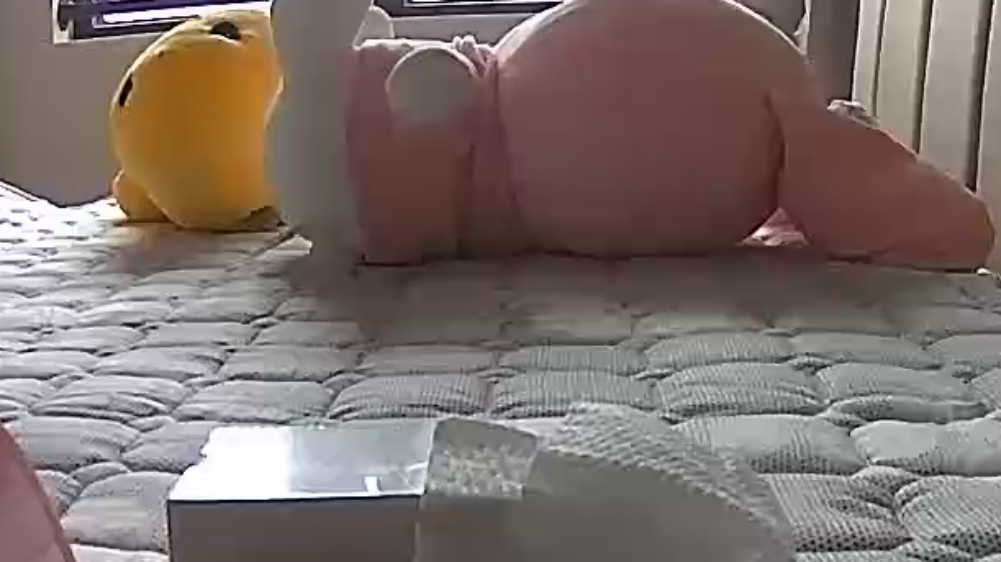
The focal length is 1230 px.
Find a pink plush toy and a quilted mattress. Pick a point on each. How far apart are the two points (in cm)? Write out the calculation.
Pink plush toy: pixel (643, 118), depth: about 80.2 cm
Quilted mattress: pixel (998, 489), depth: about 39.9 cm
Difference across the image: about 23.9 cm
Depth difference = 80.2 - 39.9 = 40.3 cm
Straight-line distance = sqrt(difference across the image^2 + depth difference^2) = sqrt(23.9^2 + 40.3^2) = 46.9 cm
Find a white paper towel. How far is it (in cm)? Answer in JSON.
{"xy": [579, 554], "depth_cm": 28.2}
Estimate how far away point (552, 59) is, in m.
0.808
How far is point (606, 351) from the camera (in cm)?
60.2
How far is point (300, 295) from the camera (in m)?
0.748
